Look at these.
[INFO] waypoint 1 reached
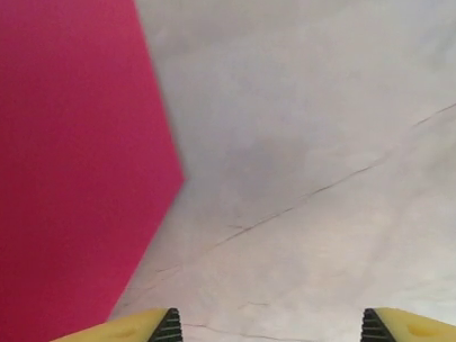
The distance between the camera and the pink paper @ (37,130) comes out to 172 millimetres.
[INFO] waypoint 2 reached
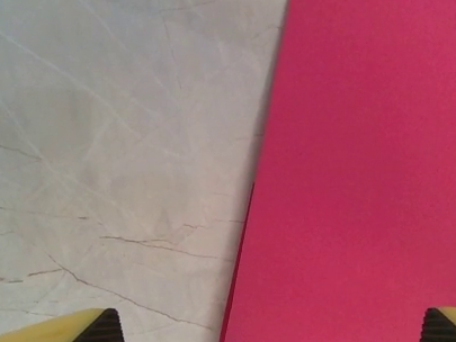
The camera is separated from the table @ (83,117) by 146 millimetres.
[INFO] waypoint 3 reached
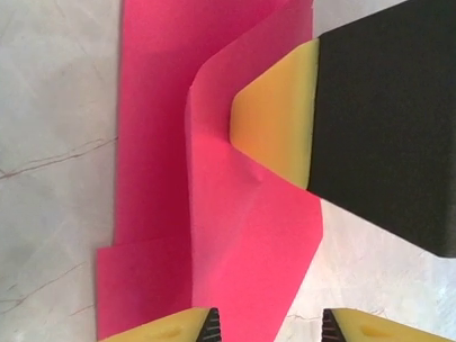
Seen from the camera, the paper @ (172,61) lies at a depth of 137 millimetres.
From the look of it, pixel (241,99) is 129 millimetres from the camera.
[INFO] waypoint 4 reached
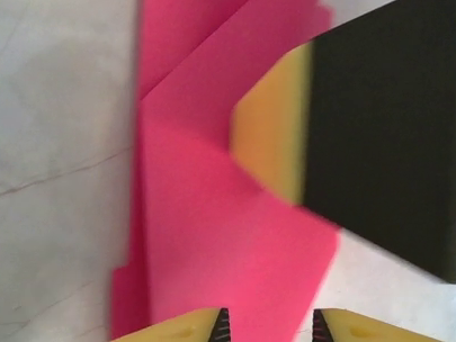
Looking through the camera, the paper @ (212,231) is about 133 millimetres away.
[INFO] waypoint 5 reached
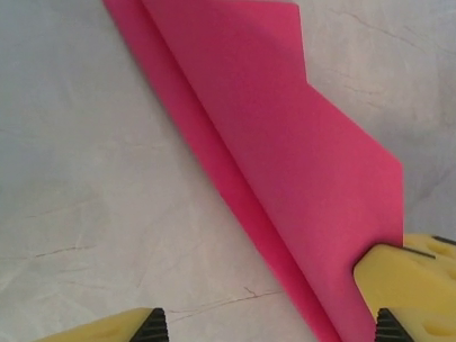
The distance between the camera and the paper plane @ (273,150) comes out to 146 millimetres.
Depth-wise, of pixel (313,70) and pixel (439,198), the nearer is pixel (313,70).
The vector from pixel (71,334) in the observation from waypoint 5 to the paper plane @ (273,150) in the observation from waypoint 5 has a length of 86 millimetres.
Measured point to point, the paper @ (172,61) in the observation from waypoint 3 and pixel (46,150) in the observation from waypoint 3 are 47 millimetres apart.
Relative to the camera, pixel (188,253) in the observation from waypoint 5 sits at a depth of 158 millimetres.
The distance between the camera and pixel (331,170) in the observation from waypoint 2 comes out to 168 millimetres.
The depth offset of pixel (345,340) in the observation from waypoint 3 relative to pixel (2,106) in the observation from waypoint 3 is -32 millimetres.
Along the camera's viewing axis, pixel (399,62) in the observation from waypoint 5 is 216 millimetres out.
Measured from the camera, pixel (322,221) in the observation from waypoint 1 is 163 millimetres away.
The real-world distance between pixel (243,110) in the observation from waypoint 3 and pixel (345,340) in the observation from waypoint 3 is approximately 73 millimetres.
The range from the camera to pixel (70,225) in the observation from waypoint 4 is 107 millimetres.
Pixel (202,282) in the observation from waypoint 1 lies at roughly 167 millimetres from the camera.
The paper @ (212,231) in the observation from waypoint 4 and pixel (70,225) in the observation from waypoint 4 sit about 42 millimetres from each other.
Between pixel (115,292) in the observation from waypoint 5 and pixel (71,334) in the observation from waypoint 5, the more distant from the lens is pixel (115,292) in the observation from waypoint 5.
